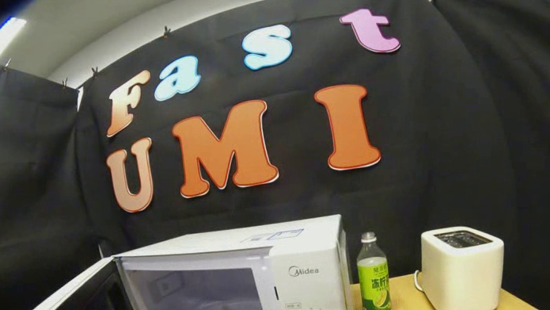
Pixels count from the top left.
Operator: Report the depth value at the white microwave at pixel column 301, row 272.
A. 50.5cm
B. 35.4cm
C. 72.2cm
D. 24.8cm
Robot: D.
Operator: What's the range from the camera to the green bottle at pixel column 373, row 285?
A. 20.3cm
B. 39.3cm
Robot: B.
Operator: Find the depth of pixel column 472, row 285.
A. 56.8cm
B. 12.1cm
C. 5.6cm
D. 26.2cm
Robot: D.
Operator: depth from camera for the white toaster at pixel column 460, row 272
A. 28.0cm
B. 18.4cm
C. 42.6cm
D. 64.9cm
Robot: A.
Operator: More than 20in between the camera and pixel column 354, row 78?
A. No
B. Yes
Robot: B.
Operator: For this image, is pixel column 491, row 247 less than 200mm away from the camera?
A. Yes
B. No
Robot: B.
